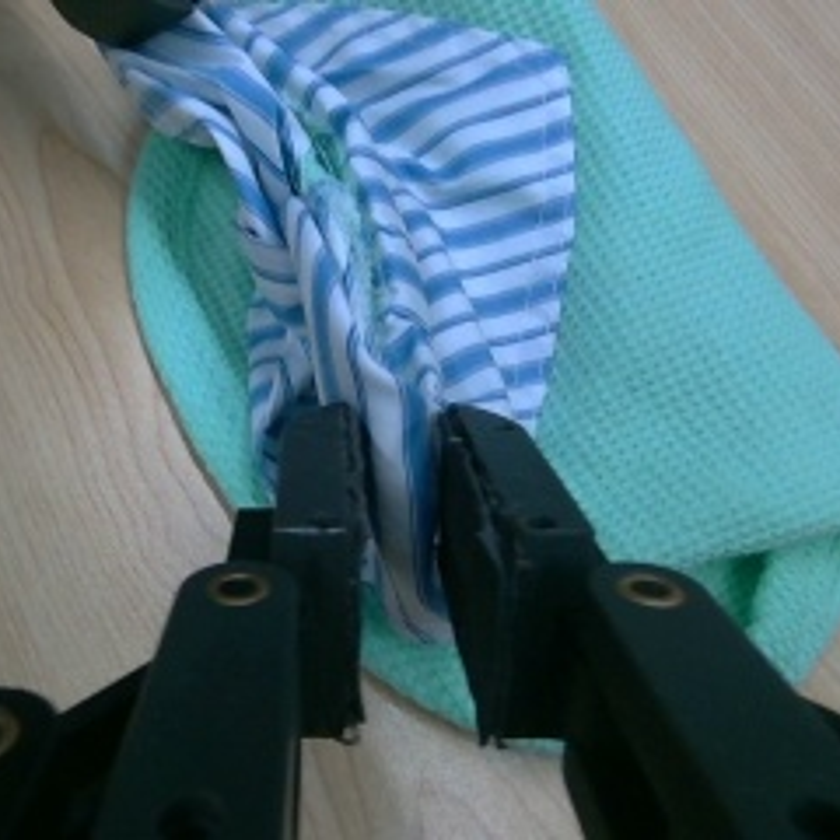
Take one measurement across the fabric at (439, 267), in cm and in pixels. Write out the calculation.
Physical size ~ 6.7 cm
Edge pixels: (249, 341), (572, 217)
Size in the image = sqrt((572 - 249)**2 + (341 - 217)**2) = 346 px
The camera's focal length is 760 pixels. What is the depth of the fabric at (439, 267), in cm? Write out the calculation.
Depth = focal length * physical size / size in the image = 760 * 6.7 / 346 = 14.7 cm
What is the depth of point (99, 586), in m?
0.131
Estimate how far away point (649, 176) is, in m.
0.156
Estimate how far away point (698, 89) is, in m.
0.203
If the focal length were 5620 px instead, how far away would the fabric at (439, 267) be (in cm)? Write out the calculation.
Depth = focal length * physical size / size in the image = 5620 * 6.7 / 346 = 108.8 cm
